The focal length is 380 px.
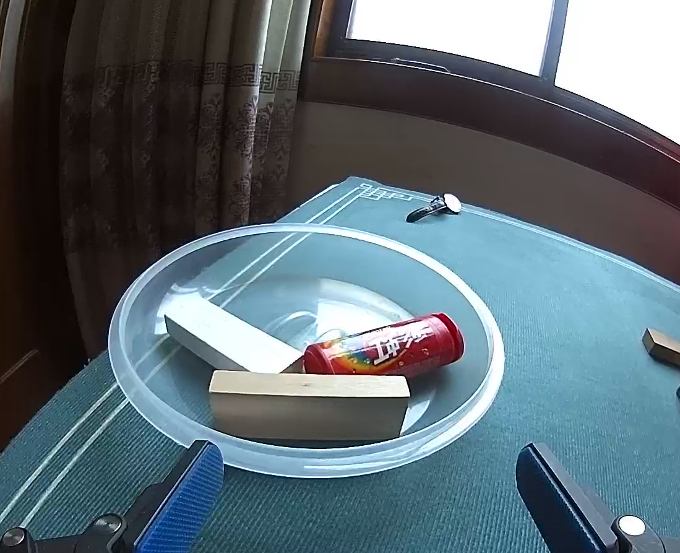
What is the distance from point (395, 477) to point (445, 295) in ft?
0.460

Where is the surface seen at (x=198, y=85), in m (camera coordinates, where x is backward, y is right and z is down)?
(-0.723, -0.311, -0.428)

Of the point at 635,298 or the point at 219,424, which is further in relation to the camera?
the point at 635,298

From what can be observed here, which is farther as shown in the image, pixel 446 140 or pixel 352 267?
pixel 446 140

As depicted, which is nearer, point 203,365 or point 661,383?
point 203,365

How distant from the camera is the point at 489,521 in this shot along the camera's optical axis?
132mm

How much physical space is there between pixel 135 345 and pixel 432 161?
74.2 centimetres

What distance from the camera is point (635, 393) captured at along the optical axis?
0.215 m

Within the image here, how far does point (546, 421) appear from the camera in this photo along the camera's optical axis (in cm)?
18.8

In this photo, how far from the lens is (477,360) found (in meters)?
0.199

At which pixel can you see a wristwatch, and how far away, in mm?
(436, 207), 481 mm

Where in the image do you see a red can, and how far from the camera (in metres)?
(385,347), 0.191 metres

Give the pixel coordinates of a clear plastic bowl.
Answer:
[466,424]

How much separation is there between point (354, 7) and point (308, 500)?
1.007m

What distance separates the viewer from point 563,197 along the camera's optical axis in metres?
0.726

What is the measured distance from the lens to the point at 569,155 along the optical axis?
69.2 cm

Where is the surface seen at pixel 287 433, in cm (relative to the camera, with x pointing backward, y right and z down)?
(-16.1, -2.5, 7.0)

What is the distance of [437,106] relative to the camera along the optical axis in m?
0.747

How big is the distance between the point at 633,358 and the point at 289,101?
2.646 ft

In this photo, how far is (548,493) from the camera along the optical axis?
0.246 feet
